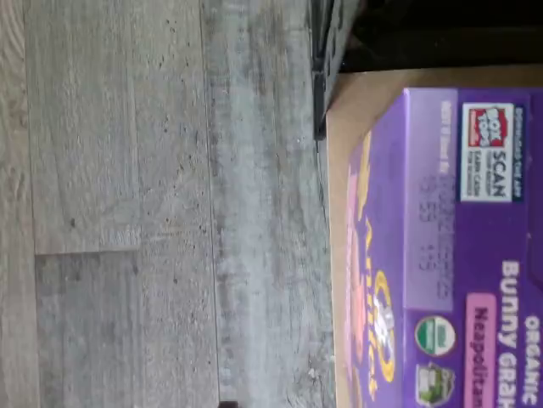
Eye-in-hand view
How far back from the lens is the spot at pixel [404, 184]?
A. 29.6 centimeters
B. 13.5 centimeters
B
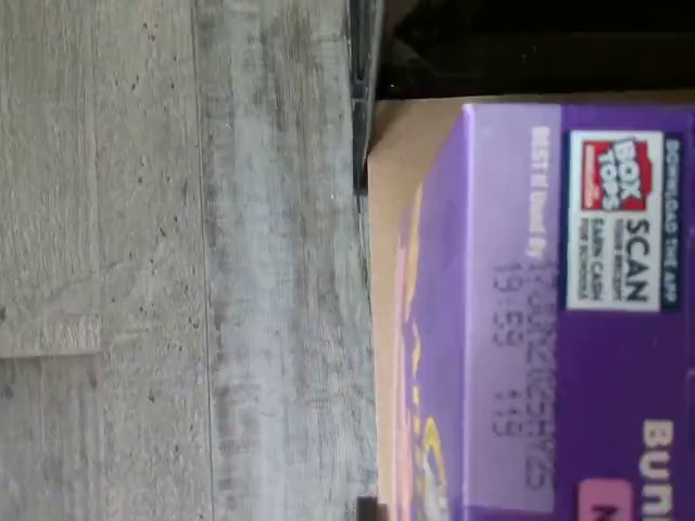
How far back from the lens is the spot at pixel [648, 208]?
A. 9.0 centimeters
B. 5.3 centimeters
A
